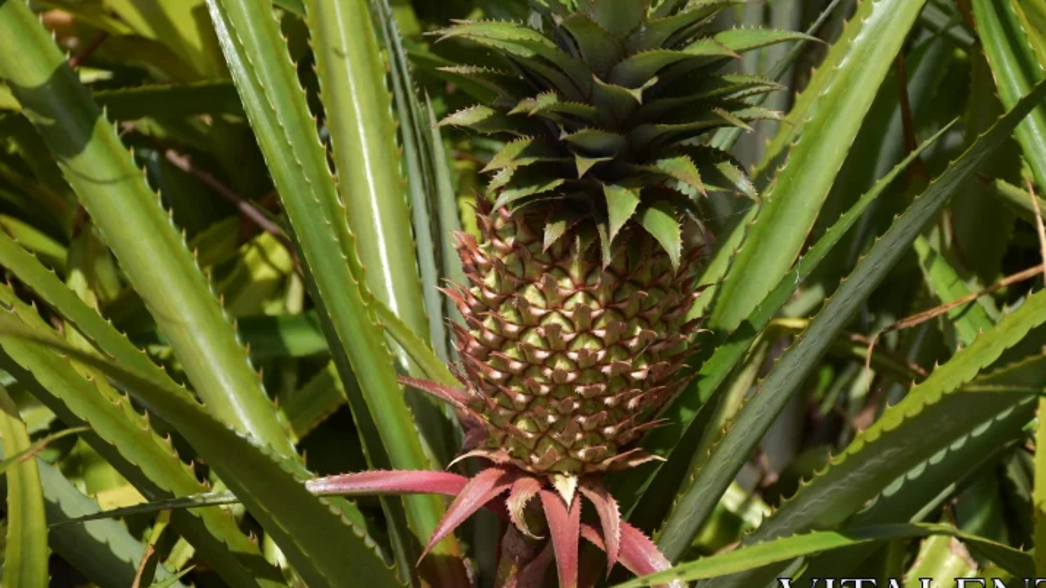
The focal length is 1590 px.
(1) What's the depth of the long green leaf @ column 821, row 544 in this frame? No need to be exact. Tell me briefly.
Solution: 26 inches, roughly.
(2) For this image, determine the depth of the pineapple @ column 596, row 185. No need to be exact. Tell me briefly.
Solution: I'd estimate 28 inches.
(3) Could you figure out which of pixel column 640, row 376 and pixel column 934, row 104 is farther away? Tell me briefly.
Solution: pixel column 934, row 104
